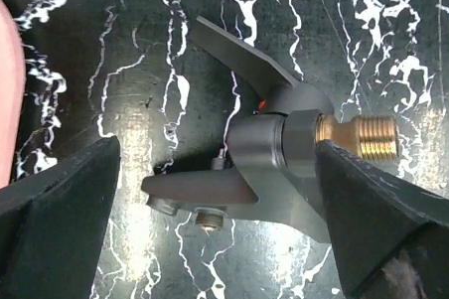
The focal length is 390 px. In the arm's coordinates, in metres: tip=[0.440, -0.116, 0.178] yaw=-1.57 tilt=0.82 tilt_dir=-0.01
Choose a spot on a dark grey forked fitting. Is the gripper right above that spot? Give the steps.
Dark grey forked fitting: pixel (272, 151)
Where the gripper would land: (214, 110)
Gap right in the image ≈ 0.026 m
Gap up in the image ≈ -0.007 m
Image right, in the arm's axes = (cos(yaw), sin(yaw)) = (cos(-1.57), sin(-1.57)) = (0.001, -1.000)
Image up, in the arm's axes = (-sin(yaw), cos(yaw)) = (1.000, 0.001)
Move = gap right × image right + gap up × image up = 0.026 × (0.001, -1.000) + (-0.007) × (1.000, 0.001) = (-0.007, -0.026) m
Target = tip + move = (0.440, -0.116) + (-0.007, -0.026) = (0.433, -0.142) m
Distance to move = √((-0.007)² + (-0.026)²) = 0.027 m
Lined up (within 0.02 m)? 0.027 ≥ 0.02, so no
